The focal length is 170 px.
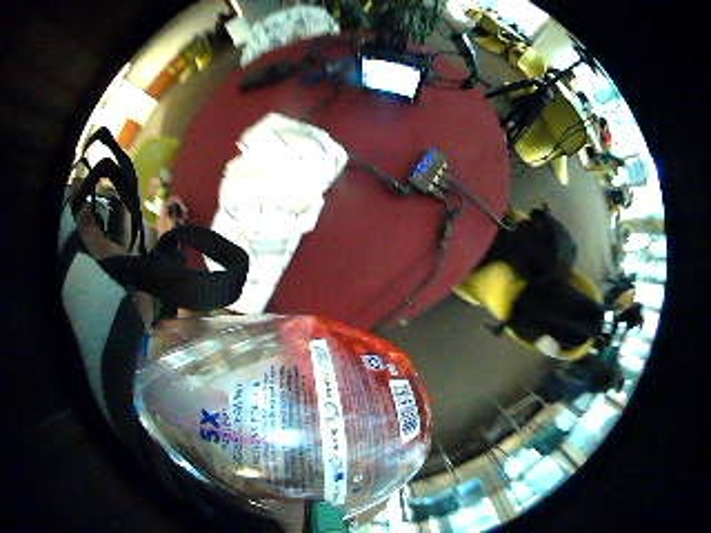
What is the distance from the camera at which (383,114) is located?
0.278 m

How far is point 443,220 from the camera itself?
0.289 m

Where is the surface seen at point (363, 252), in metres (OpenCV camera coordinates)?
(0.003, -0.006, 0.287)

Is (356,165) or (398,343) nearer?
(356,165)

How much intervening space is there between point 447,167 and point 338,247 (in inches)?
9.84

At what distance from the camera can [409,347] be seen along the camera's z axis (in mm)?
1171

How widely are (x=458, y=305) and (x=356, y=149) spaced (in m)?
1.280

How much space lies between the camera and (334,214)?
0.933ft

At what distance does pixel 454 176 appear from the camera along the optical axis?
0.915ft

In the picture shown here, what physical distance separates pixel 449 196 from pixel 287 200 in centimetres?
27.7

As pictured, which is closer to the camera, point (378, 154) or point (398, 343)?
point (378, 154)

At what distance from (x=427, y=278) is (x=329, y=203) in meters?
0.215

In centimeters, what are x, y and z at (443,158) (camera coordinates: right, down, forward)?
(14.9, -17.7, 26.8)

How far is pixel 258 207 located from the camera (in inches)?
9.39

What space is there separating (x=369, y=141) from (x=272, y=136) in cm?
17.1

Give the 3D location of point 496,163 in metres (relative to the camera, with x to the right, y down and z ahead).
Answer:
(0.292, -0.201, 0.277)

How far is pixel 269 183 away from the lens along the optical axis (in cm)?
22.7

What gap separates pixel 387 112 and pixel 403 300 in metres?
0.371

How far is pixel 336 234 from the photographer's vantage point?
286 mm

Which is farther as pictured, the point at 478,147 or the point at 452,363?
the point at 452,363

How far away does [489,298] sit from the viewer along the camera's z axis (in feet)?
2.131
